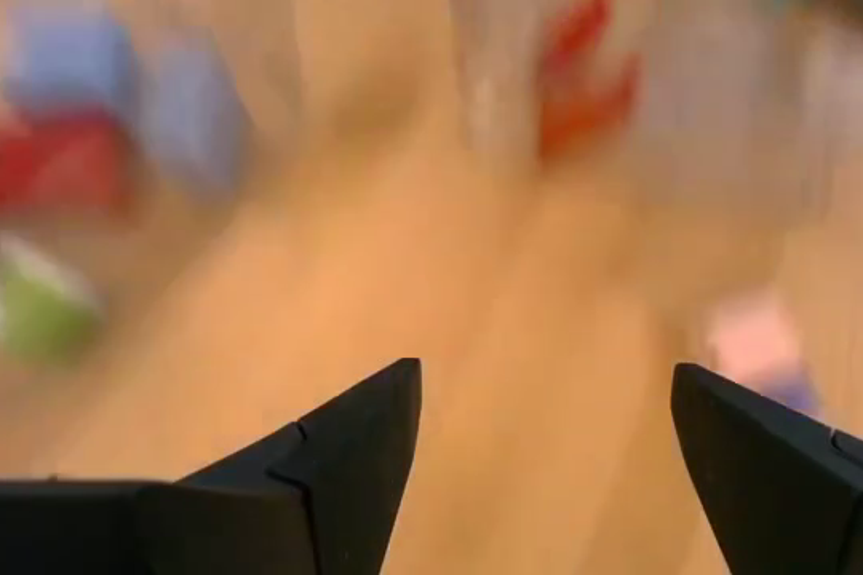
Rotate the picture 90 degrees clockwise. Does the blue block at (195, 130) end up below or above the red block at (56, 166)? Below.
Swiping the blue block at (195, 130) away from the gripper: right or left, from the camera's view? Left.
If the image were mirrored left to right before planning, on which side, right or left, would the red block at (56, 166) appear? Right.
